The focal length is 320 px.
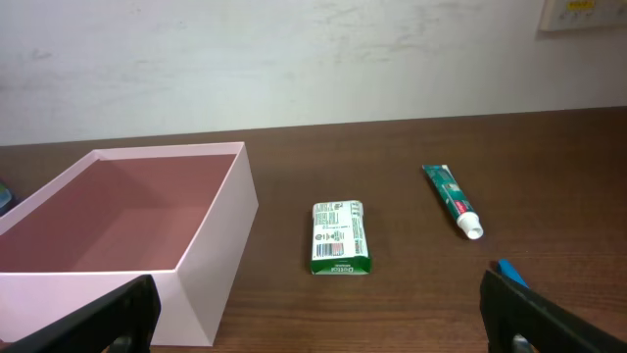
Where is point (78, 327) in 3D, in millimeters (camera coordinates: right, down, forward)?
(-49, 32, 67)

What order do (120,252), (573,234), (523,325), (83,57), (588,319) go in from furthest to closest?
1. (83,57)
2. (120,252)
3. (573,234)
4. (588,319)
5. (523,325)

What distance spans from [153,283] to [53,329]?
31 millimetres

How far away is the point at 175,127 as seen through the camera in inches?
25.61

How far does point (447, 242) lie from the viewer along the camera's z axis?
331 mm

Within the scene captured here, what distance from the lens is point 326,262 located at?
295 millimetres

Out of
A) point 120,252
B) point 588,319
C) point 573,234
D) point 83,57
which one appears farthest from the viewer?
point 83,57

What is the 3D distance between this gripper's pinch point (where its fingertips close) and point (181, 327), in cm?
19.1

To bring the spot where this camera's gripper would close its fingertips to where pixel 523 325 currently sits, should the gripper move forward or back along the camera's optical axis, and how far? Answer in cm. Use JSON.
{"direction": "back", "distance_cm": 2.4}

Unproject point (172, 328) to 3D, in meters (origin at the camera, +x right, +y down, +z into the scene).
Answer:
(-0.105, 0.117, 0.240)

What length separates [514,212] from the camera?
36.1 cm

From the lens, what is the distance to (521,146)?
0.482 m

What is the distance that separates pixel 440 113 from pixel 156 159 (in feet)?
1.613

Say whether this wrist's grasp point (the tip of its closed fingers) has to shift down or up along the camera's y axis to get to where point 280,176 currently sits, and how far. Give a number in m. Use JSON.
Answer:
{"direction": "up", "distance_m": 0.034}

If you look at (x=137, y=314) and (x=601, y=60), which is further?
(x=601, y=60)

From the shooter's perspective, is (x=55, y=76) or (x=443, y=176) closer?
(x=443, y=176)

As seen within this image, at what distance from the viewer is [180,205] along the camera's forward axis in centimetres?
42.5

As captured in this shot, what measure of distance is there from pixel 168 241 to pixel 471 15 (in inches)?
21.85

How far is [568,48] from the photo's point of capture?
0.520 meters

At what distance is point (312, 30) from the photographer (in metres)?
0.534

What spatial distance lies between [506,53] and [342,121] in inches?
11.77

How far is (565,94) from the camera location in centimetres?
56.3

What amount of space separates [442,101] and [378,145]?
6.55 inches

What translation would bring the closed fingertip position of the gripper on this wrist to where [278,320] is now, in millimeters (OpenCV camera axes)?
(-27, 90, 178)

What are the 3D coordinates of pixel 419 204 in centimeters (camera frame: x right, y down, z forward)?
(13.3, 3.6, 38.8)

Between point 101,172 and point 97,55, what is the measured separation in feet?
1.031

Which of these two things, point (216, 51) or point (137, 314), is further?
point (216, 51)
